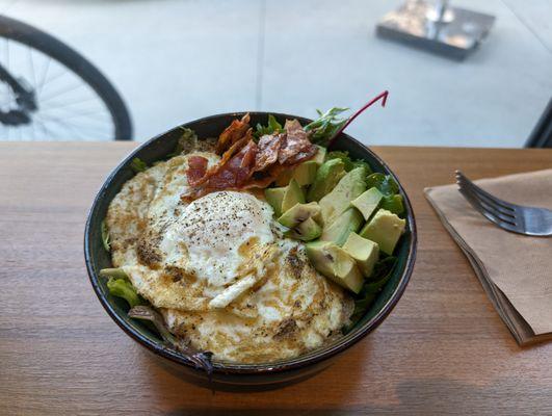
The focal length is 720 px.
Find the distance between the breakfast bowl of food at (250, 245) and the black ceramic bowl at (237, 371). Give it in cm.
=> About 8.6 centimeters, straight-line.
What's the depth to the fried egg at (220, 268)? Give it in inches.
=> The depth is 16.0 inches.
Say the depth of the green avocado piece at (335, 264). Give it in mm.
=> I'd say 400 millimeters.
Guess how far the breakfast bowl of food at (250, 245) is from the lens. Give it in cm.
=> 41.6 centimeters from the camera.
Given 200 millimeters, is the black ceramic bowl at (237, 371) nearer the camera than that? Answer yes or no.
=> No.
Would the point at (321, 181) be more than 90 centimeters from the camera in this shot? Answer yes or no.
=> No.
